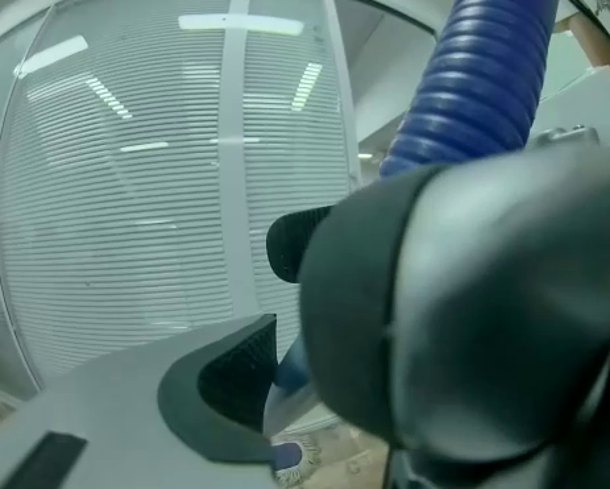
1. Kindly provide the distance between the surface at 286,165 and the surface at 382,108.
around 96.0 inches
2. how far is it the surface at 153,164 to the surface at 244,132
around 12.9 inches
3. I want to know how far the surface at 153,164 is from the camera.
around 20.9 inches
